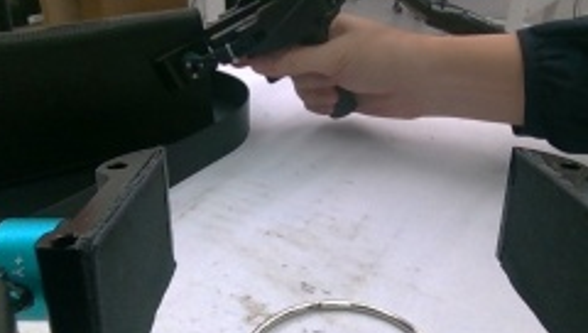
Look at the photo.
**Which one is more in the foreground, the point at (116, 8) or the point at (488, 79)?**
That would be the point at (488, 79).

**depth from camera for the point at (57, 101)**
About 35.4 centimeters.

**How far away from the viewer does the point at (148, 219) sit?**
Roughly 9.3 centimeters.

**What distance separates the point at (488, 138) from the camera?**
About 43.0 centimeters from the camera.

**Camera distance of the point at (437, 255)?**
Around 29.4 centimeters.

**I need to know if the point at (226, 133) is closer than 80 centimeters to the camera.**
Yes.

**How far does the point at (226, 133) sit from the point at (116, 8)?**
The distance is about 243.6 centimeters.

